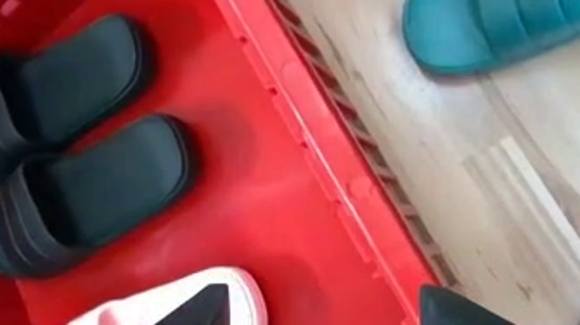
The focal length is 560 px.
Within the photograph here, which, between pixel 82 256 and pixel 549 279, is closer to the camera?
pixel 549 279

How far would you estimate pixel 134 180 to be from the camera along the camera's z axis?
1.654 feet

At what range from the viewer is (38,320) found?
0.559m

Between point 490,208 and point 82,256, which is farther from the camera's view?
point 82,256

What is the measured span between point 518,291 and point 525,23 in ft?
0.611

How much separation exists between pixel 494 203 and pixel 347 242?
0.380 ft

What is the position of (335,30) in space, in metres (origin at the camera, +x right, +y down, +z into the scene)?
(0.037, -0.109, 0.479)

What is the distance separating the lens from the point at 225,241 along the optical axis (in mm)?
490

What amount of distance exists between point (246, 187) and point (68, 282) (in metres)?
0.219

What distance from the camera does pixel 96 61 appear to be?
534 mm

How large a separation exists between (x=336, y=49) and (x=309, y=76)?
225 millimetres

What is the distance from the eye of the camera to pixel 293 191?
472mm

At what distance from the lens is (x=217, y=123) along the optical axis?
1.667ft

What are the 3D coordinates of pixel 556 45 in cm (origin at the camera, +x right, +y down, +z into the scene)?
(18.7, -8.1, 40.4)

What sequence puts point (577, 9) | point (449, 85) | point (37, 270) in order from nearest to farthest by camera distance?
1. point (577, 9)
2. point (449, 85)
3. point (37, 270)

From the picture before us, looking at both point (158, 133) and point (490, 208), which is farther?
point (158, 133)

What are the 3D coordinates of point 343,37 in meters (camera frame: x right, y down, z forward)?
(0.044, -0.102, 0.475)

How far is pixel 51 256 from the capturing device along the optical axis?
505 mm

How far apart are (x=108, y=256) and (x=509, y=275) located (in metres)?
0.362

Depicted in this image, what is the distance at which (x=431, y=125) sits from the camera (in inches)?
17.32

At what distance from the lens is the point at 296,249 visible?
1.524 ft

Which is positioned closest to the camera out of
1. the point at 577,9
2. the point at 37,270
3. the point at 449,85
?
the point at 577,9

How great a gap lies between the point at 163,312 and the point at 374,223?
0.914 ft
